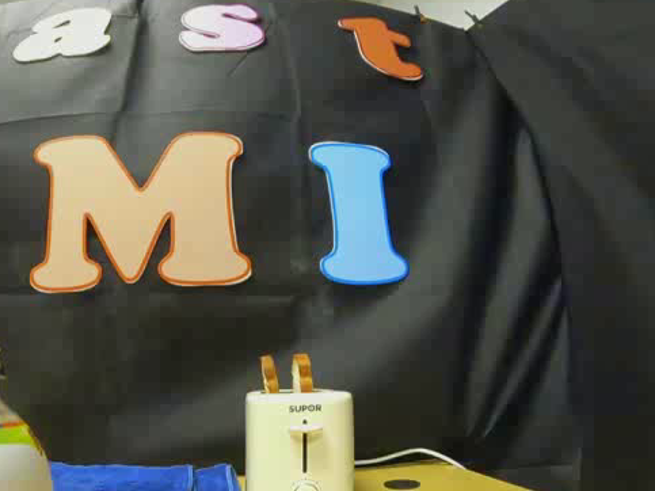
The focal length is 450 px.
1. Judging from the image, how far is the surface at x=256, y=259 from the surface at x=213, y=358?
20.5 cm
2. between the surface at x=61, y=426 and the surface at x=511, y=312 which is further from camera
The surface at x=511, y=312
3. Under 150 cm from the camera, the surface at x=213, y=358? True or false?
True
